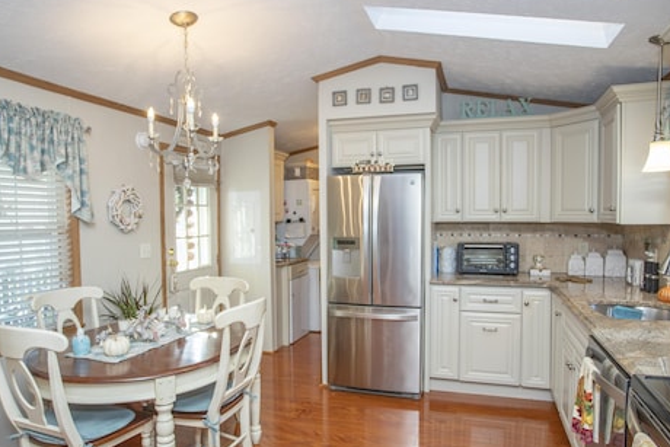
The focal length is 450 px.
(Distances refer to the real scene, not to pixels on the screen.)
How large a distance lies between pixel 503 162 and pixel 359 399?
87.3 inches

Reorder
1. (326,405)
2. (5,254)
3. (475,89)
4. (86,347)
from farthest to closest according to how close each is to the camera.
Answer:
(475,89), (326,405), (5,254), (86,347)

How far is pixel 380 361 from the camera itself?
3521mm

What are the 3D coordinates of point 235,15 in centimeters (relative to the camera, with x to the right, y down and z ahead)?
(-55, -115, 257)

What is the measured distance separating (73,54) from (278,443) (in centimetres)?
265

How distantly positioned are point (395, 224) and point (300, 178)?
2377mm

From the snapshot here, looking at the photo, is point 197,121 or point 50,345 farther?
point 197,121

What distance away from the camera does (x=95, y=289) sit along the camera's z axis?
2915mm

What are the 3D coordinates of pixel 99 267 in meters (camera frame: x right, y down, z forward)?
(-1.74, 0.33, 3.34)

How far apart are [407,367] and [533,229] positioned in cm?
164

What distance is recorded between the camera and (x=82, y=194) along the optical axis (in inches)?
124

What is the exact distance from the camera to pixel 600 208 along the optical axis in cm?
318

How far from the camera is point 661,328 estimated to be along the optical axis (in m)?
2.00

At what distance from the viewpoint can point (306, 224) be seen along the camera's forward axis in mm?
5576

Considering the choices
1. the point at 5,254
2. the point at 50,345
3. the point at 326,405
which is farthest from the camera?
the point at 326,405

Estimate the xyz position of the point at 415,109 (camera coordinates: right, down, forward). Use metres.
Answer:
(0.62, -0.86, 3.49)

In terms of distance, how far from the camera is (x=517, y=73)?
3352mm

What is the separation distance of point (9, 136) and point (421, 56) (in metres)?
2.71

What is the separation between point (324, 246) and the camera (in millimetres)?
3704

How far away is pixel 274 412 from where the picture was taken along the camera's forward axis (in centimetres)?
323

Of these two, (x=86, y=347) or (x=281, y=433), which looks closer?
(x=86, y=347)

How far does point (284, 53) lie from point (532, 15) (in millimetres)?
1569
